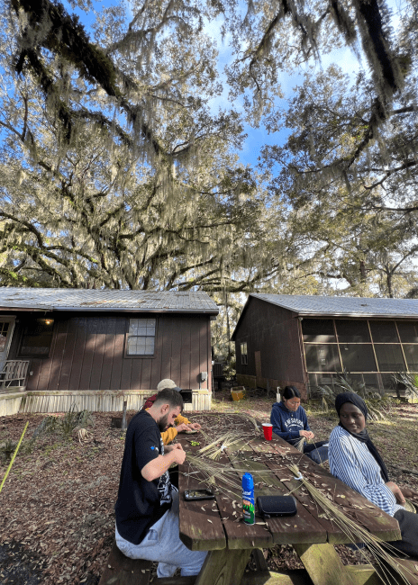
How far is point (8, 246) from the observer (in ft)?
46.2

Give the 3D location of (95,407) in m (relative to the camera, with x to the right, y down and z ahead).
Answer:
(-3.55, 3.60, 8.36)

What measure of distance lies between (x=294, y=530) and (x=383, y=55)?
8167mm

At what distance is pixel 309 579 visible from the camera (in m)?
1.71

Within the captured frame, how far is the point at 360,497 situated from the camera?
1839 mm

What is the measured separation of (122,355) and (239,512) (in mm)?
7914

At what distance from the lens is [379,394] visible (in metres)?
9.77

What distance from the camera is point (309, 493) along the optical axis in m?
1.85

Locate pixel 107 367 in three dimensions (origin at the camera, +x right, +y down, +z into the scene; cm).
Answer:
(-331, 245, 870)

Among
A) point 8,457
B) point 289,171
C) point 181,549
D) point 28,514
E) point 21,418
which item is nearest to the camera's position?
point 181,549

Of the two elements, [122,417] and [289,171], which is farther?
[289,171]

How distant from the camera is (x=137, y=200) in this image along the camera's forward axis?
43.6 feet

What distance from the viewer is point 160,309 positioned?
28.3 feet

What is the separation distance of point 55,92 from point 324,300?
13.5 m

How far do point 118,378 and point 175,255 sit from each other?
8.61 meters

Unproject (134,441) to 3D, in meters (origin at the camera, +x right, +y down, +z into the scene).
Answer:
(-0.52, 1.04, 1.86)

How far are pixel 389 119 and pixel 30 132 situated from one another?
10.8m

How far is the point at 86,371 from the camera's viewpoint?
8.64 metres

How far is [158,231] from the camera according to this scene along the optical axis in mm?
14328

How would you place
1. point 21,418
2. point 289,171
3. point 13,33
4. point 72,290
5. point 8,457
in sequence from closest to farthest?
point 8,457 → point 13,33 → point 21,418 → point 289,171 → point 72,290

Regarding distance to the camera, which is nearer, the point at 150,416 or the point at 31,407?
the point at 150,416

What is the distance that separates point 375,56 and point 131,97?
20.6 feet

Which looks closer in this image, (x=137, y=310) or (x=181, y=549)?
(x=181, y=549)
